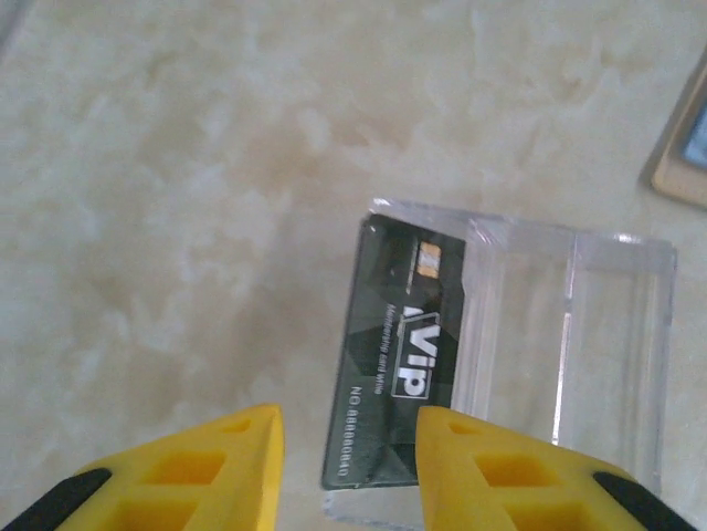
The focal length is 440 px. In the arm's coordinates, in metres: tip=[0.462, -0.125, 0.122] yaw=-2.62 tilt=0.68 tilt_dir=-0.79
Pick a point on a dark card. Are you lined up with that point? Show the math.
Dark card: pixel (396, 365)
Where the gripper would land, going straight down: (377, 406)
Offset right in the image ≈ 0.006 m
Offset up in the image ≈ 0.013 m
Image right, in the arm's axes = (cos(yaw), sin(yaw)) = (cos(-2.62), sin(-2.62)) = (-0.867, -0.498)
Image up, in the arm's axes = (-sin(yaw), cos(yaw)) = (0.498, -0.867)
Move = offset right × image right + offset up × image up = 0.006 × (-0.867, -0.498) + 0.013 × (0.498, -0.867) = (0.001, -0.014) m
Goal = tip + move = (0.462, -0.125) + (0.001, -0.014) = (0.463, -0.139) m
Length of the move = √(0.001² + (-0.014)²) = 0.014 m
Lined up (within 0.02 m)? 0.014 < 0.02, so yes
